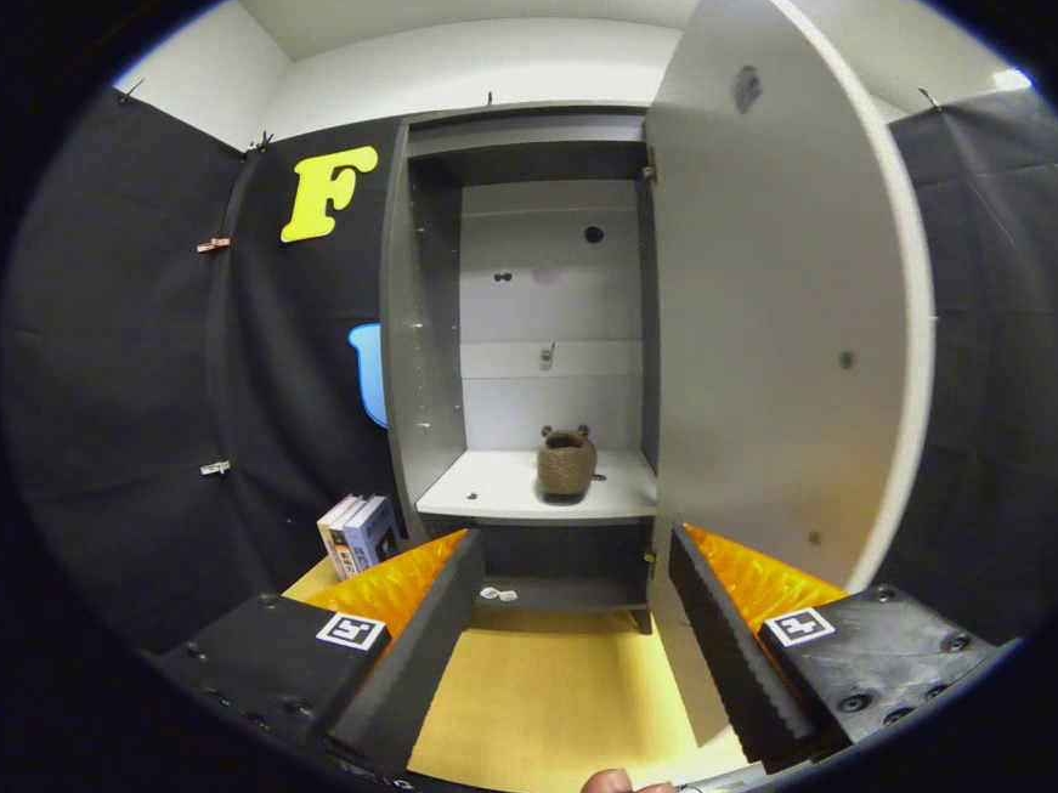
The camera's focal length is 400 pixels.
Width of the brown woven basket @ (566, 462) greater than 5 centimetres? yes
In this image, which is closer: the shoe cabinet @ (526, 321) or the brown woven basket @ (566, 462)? It looks like the brown woven basket is nearer.
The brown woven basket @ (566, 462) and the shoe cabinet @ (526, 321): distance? About 0.34 metres.
